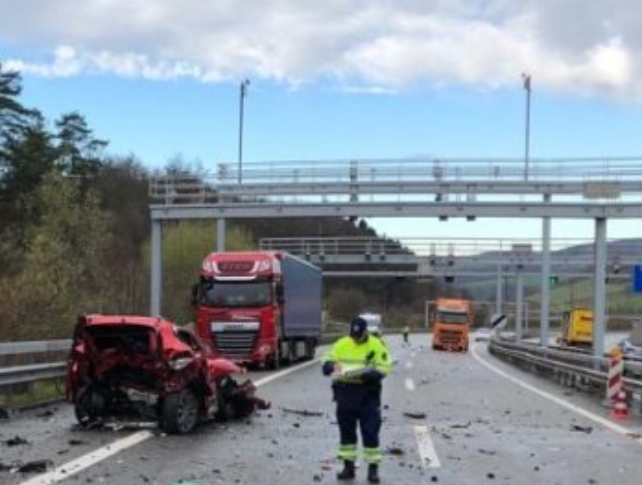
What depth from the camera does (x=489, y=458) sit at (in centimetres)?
1264

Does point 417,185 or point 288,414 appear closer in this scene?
point 288,414

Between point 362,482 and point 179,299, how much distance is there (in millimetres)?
41598

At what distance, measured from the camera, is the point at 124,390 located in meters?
14.1

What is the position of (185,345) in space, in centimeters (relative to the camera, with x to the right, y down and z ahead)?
(-189, 144, 1428)

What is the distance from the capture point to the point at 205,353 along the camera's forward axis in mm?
14910

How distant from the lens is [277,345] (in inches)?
1283

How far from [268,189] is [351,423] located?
30.0m

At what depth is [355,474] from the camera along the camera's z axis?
10.6m

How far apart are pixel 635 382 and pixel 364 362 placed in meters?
12.3

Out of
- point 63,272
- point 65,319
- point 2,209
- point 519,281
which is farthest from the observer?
point 519,281

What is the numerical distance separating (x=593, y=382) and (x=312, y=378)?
24.1ft

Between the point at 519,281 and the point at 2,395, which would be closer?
the point at 2,395

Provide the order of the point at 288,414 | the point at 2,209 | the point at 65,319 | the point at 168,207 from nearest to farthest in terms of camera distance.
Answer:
the point at 288,414
the point at 65,319
the point at 168,207
the point at 2,209

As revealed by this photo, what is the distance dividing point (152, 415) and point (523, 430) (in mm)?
5839

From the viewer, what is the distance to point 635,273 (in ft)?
171

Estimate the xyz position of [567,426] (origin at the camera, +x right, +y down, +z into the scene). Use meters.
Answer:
(3.98, 3.00, 17.13)

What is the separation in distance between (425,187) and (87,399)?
26.7 meters

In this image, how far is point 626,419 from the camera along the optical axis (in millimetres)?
18876

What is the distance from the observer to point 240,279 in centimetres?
3170

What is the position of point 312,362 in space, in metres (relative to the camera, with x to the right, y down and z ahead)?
(-0.35, 4.80, 41.41)

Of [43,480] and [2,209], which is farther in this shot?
[2,209]

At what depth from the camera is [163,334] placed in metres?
14.0
